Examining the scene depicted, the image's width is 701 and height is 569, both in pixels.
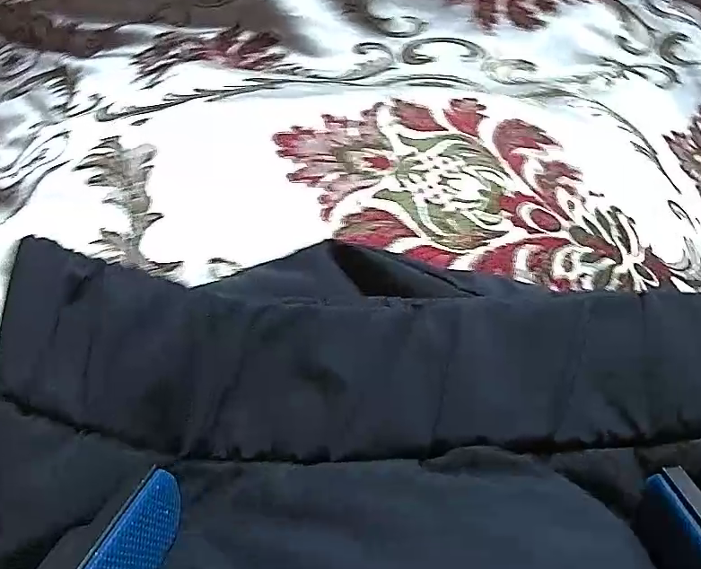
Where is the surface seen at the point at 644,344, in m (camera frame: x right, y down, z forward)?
(0.070, 0.014, 0.119)

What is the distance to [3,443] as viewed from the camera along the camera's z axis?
0.370ft

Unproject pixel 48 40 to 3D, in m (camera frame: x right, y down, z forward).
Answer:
(-0.330, -0.262, 0.488)

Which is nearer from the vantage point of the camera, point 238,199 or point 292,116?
point 238,199

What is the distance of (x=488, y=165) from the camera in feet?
0.794

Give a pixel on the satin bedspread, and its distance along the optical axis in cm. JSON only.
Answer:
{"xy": [239, 155], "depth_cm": 23.1}

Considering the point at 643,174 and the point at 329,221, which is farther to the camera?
the point at 643,174

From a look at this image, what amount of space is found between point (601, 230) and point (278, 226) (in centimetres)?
14.2

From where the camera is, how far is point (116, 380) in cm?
12.6

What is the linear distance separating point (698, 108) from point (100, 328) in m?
0.449

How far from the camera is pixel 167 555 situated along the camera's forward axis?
0.102 m

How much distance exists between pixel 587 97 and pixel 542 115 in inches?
3.86

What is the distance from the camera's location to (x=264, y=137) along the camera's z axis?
24.0 centimetres

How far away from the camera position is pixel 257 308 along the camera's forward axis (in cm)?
13.3

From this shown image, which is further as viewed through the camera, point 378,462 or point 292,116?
point 292,116

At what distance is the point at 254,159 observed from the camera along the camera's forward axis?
0.754 ft

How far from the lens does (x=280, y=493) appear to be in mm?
111

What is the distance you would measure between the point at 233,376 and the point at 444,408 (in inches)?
1.93
